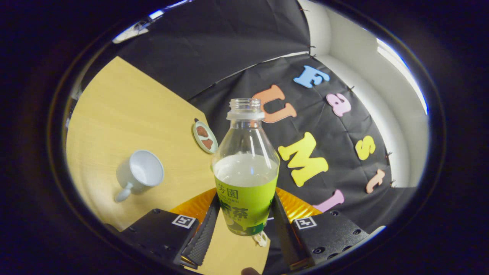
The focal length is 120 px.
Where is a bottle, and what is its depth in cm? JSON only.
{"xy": [245, 159], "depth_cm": 9.6}
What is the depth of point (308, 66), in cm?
87.7
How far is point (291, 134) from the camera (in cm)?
77.6
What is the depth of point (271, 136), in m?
0.79
